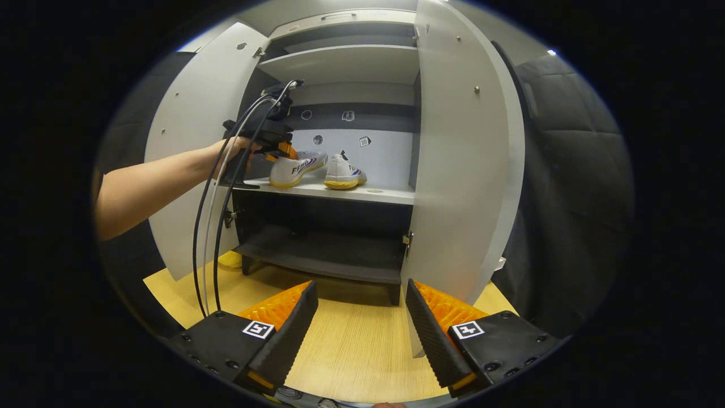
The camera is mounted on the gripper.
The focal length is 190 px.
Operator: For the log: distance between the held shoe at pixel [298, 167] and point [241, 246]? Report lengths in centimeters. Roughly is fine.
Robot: Approximately 31 cm
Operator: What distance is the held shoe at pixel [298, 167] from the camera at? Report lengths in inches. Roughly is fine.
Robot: Approximately 14 in
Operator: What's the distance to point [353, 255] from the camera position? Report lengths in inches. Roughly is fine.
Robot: Approximately 17 in
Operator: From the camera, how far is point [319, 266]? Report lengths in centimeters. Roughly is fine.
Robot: Approximately 38 cm
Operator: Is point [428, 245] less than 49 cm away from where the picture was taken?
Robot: Yes
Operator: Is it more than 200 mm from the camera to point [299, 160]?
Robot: Yes
